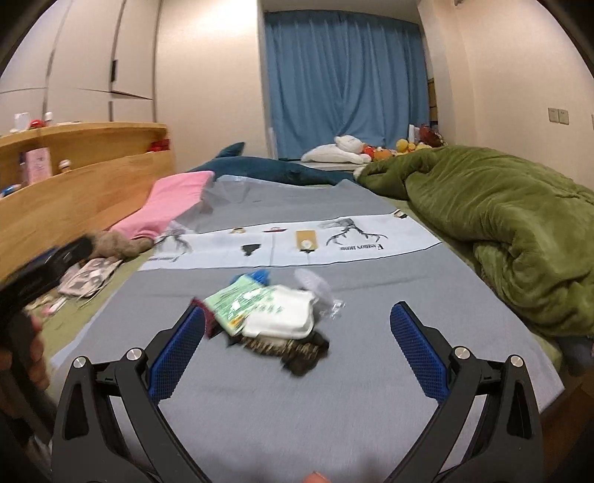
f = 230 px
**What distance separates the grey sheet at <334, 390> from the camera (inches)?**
9.6 inches.

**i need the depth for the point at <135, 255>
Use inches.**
25.2 inches.

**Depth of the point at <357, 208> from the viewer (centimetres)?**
90.2 centimetres.

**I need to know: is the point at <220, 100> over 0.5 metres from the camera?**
Yes.

